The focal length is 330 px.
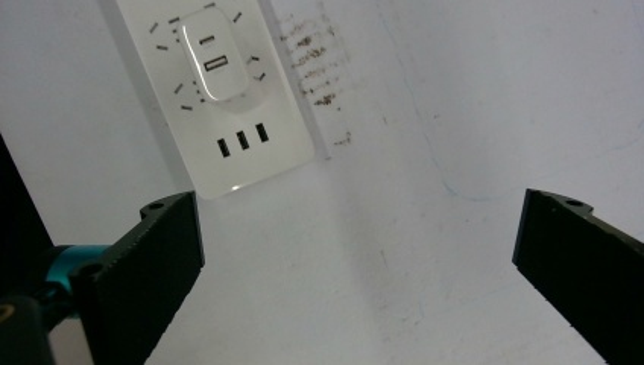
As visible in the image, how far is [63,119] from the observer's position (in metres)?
0.248

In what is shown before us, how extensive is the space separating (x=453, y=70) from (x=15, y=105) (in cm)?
33.0

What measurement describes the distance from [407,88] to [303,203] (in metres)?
0.117

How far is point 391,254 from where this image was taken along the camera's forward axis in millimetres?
257

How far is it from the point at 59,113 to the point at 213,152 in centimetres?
13.2

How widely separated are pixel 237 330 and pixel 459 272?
0.594ft

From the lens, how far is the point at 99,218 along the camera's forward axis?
0.835 ft

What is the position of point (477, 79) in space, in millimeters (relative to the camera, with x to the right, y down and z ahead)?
(117, -77, 247)

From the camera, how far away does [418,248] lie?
10.11 inches

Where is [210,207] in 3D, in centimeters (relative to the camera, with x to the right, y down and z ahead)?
(-8.6, 2.0, 25.4)

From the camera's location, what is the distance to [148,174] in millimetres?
252

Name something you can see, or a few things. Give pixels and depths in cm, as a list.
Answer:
- charger (214,63): 20.7 cm

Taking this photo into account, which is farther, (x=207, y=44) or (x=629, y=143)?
(x=629, y=143)

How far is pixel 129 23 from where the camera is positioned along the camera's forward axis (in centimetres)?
21.6

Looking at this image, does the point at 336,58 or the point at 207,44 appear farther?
the point at 336,58

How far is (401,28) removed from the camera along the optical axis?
245 millimetres

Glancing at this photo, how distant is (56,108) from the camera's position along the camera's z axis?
0.248 meters
